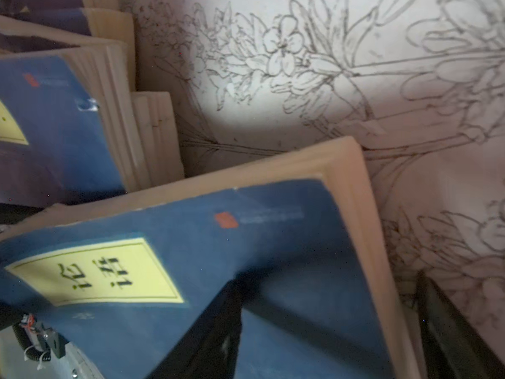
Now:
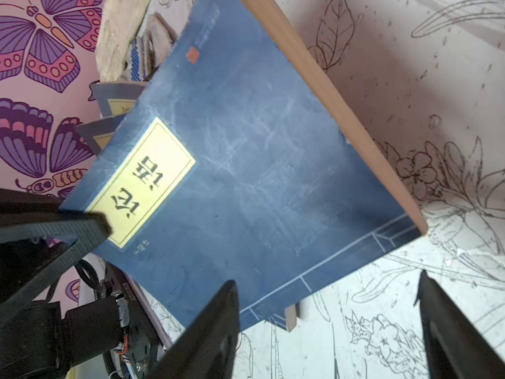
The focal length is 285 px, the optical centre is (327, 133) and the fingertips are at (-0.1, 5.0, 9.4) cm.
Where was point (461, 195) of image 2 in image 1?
[329, 58]
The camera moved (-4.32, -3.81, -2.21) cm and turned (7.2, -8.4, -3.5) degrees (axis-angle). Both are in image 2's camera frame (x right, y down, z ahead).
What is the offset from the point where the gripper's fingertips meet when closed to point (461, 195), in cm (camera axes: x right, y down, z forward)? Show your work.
In image 1: (329, 58)
Lens distortion: small, but non-square pixels can throw off triangulation
Estimated depth ≈ 12.9 cm
Right of the camera ≈ 6.1 cm
Down from the camera ≈ 2.6 cm
Offset = (right, down, depth) - fingertips = (6.1, 2.6, 12.9) - (-0.1, 5.0, 9.4) = (6.2, -2.4, 3.5) cm
Between the fingers? no
